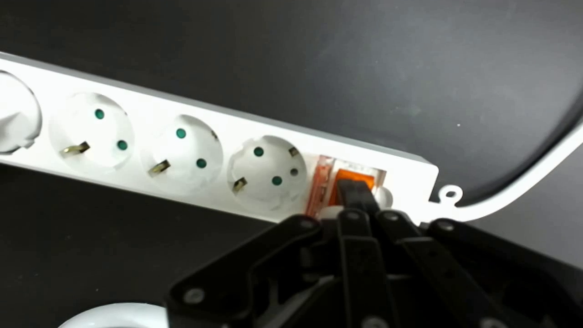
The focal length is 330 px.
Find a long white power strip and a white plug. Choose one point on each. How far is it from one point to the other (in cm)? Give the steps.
Long white power strip: at (98, 130), depth ~ 17.4 cm
White plug: at (21, 117), depth ~ 15.1 cm
Gap in the image plane ~ 2.2 cm
Depth gap = 17.4 - 15.1 = 2.3 cm
Straight-line distance = sqrt(gap in the image plane**2 + depth gap**2) = sqrt(2.2**2 + 2.3**2) = 3.2 cm
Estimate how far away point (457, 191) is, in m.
0.192
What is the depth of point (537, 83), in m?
0.200
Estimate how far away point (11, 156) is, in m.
0.157
